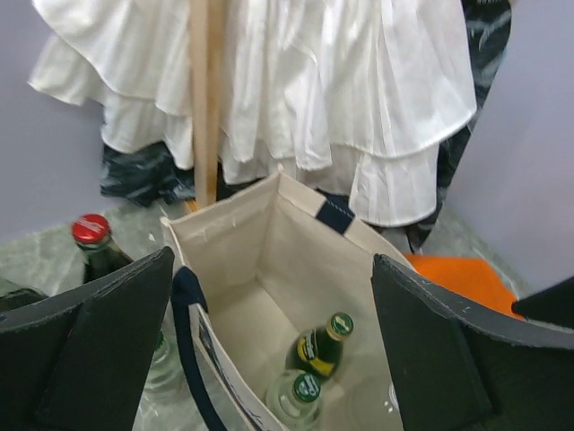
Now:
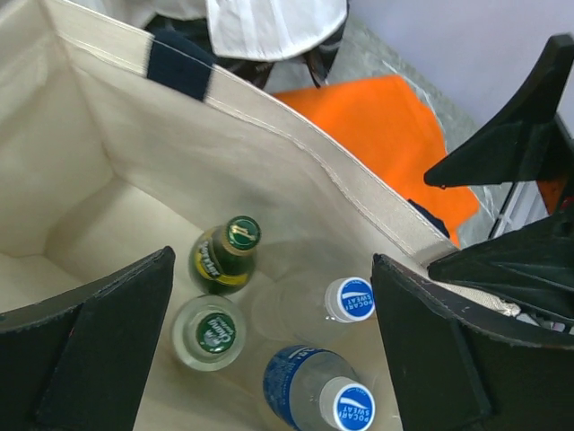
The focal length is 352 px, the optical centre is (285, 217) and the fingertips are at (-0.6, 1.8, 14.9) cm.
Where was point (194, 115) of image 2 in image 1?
[333, 242]
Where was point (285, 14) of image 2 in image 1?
[396, 202]
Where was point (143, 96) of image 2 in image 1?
[307, 227]
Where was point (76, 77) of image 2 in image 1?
[272, 212]
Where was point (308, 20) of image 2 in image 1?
[409, 207]
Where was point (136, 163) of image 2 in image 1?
[276, 271]
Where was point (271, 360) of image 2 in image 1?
out of view
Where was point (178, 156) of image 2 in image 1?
[308, 271]
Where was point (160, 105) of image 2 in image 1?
[315, 234]
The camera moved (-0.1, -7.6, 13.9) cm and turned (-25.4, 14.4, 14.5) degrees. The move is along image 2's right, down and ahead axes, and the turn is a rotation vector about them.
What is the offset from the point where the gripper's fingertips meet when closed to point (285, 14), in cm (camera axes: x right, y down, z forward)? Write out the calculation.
Same point in image 1: (396, 202)
Lens distortion: small
With the camera's turn undone = (396, 202) rotated by (25.4, -14.4, -14.5) degrees = (283, 17)
Parallax in y = 17 - 14 = 3 px, too small to triangulate
Depth ≈ 24.5 cm
Right of the camera ≈ 0.0 cm
Down from the camera ≈ -14.3 cm
From the fingertips = (right, down, depth) - fingertips = (0.0, -14.3, 24.5) - (-0.6, 1.8, 14.9) = (0.6, -16.1, 9.6) cm
Would the fingertips close on that exact spot? no
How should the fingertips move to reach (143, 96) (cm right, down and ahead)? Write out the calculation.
Same point in image 1: (307, 227)
Lens distortion: small
With the camera's turn undone = (307, 227) rotated by (25.4, -14.4, -14.5) degrees = (195, 67)
Parallax in x = 195 - 143 = 52 px
Pixels from centre = 195 - 285 = -90 px
Depth = (focal length · move right - pixels from centre · move ahead) / parallax = (352 · (-0.1) - (-90) · 13.9) / 52 = (-35.2 - (-1251)) / 52 = 1215.8 / 52 = 23.4 cm
Right of the camera = (x - centre x) · depth / focal length = (143 - 285) · 23.4 / 352 = -9.4 cm
Down from the camera = (y - centre y) · depth / focal length = (96 - 217) · 23.4 / 352 = -8.0 cm
From the fingertips = (right, down, depth) - fingertips = (-9.4, -8.0, 23.4) - (-0.6, 1.8, 14.9) = (-8.8, -9.8, 8.5) cm
Would the fingertips close on that exact spot? no
